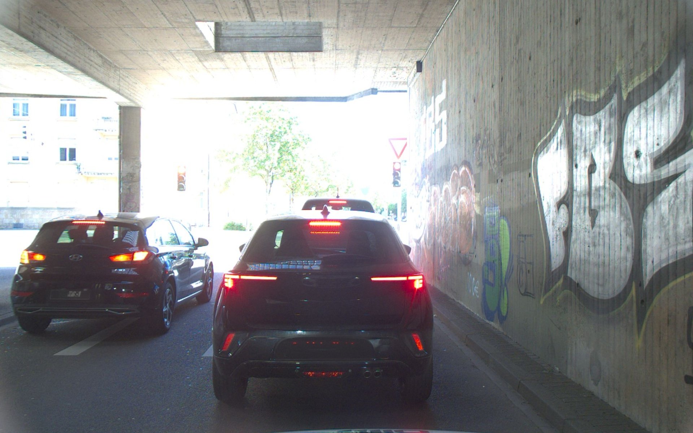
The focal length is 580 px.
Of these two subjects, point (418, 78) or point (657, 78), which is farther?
point (418, 78)

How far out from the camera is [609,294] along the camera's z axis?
4617mm

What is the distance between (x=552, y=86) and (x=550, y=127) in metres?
0.39

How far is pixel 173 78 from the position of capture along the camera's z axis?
48.2ft

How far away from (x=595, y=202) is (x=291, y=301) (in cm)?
268

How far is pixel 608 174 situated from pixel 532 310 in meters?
2.15

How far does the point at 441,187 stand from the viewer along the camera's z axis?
1137cm

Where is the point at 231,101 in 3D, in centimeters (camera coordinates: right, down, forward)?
(-361, -319, 1748)

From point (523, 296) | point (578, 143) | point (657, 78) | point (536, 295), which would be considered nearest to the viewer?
point (657, 78)

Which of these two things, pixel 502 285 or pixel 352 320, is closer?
pixel 352 320

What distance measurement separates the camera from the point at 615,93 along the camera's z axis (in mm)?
4540

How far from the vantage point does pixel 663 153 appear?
3903mm

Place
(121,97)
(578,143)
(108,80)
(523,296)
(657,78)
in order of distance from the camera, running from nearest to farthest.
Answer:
(657,78)
(578,143)
(523,296)
(108,80)
(121,97)

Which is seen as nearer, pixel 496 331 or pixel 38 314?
pixel 38 314

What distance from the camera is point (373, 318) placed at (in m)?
4.29

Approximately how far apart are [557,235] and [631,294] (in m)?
1.41

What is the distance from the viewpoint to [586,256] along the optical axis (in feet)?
16.5

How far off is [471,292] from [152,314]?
15.6ft

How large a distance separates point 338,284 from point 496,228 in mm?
3985

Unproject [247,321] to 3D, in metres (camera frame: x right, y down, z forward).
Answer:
(-0.78, 0.77, 4.34)

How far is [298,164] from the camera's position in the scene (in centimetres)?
5831

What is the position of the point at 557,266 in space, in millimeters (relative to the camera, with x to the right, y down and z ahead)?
(1995, 494, 5668)

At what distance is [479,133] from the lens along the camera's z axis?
8.52 m
